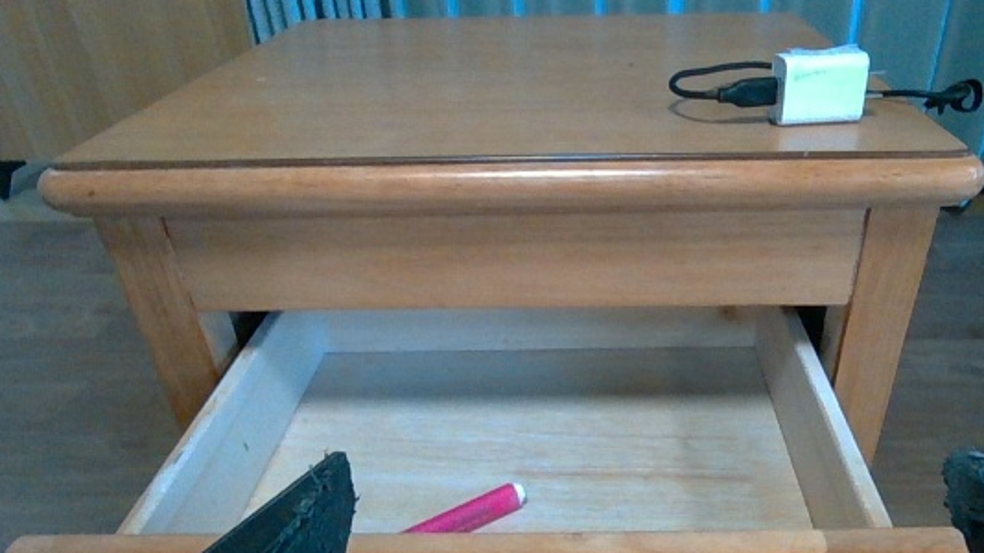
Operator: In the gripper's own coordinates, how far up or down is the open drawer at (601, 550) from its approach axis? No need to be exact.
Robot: 15 cm down
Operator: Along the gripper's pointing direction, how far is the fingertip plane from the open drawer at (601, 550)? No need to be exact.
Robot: roughly 12 cm
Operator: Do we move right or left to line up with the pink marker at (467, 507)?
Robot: left
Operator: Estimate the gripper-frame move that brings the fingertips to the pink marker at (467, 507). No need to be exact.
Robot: 7 cm left; 24 cm down; 23 cm forward
